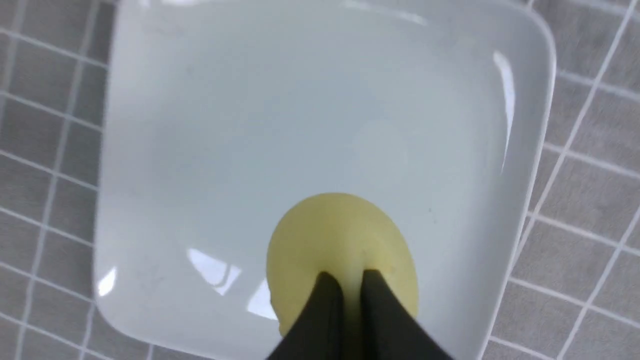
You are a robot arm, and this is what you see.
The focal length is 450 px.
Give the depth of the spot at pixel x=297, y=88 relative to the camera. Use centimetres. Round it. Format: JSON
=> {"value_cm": 27}
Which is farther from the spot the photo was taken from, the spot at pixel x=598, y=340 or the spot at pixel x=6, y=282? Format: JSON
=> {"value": "spot at pixel x=6, y=282"}
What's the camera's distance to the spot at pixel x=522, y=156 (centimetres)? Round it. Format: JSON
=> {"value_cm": 24}
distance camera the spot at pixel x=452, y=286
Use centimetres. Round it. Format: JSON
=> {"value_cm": 27}
